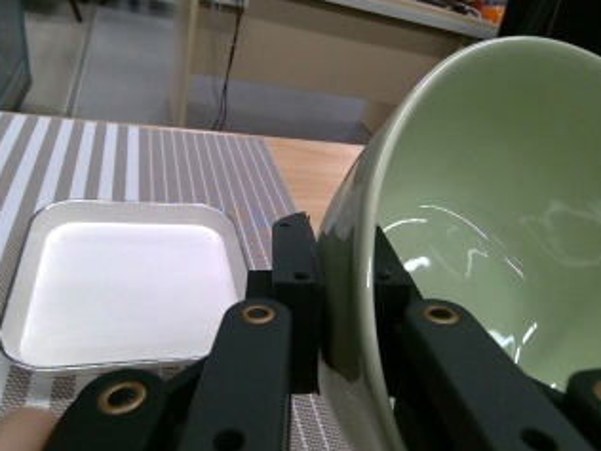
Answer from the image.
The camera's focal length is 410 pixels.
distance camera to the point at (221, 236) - 34.6 cm.
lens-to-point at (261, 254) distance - 35.1 cm.
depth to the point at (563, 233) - 12.1 cm.
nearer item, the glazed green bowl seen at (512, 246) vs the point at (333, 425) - The glazed green bowl seen at (512, 246).
